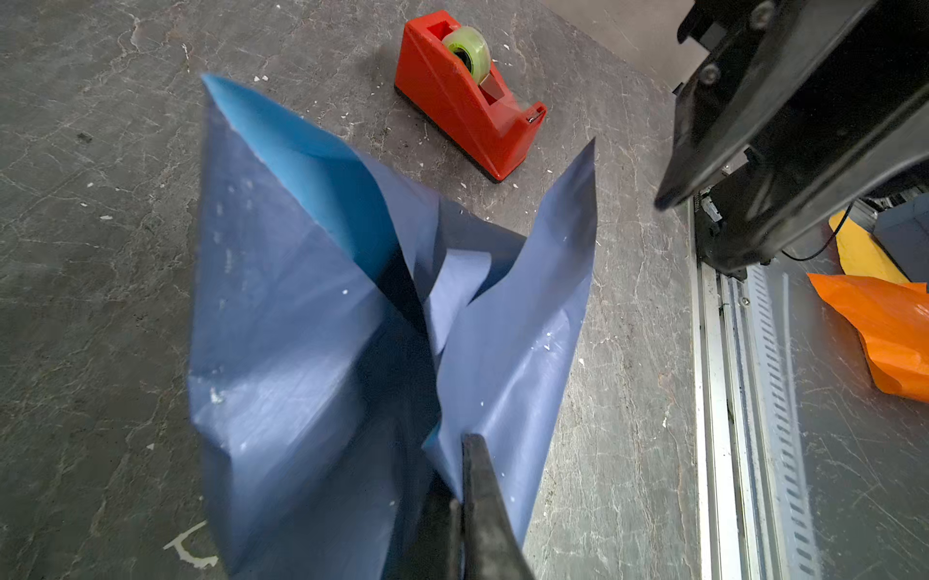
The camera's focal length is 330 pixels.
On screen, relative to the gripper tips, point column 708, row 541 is lower.
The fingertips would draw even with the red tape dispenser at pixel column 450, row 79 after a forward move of 29 centimeters.
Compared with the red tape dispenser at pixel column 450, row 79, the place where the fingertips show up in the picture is lower.
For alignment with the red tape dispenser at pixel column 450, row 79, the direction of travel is left.
